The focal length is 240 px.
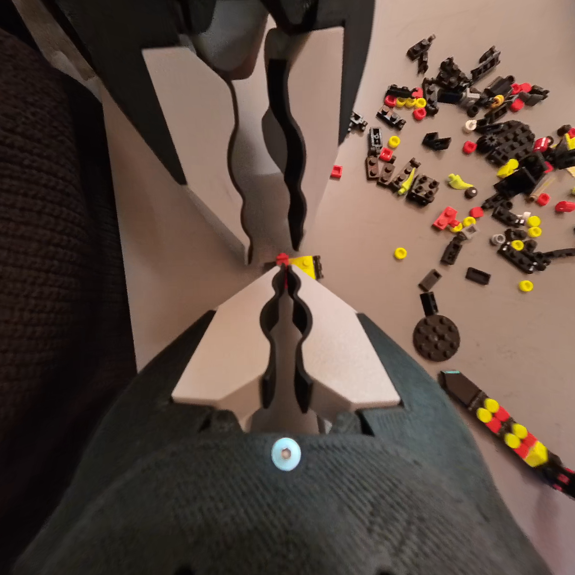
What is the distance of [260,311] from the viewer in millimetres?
95

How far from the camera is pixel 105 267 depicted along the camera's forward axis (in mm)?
151

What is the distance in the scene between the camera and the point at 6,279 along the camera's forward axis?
103 millimetres

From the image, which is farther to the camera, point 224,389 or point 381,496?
point 224,389

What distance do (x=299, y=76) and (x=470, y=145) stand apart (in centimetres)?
16.7

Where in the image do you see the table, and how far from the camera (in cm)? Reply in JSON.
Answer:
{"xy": [358, 280], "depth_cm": 17.1}

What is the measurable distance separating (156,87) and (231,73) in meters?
0.052

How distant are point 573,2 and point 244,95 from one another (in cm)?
29.2

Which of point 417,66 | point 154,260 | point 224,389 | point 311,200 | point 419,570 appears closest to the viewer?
point 419,570

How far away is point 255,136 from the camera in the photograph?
0.177m

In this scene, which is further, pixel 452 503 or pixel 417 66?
pixel 417 66

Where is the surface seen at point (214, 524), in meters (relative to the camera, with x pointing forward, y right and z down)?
(0.041, -0.012, 0.040)

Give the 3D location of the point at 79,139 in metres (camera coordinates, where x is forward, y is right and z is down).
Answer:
(0.161, -0.139, -0.099)

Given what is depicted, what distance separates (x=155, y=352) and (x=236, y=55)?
0.165 meters

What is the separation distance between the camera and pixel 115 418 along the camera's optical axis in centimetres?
6.0

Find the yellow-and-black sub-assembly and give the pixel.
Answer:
[306, 264]

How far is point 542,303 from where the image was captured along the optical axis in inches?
6.96

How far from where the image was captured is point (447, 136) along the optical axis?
0.186 metres

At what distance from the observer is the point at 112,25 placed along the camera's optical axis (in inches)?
2.54
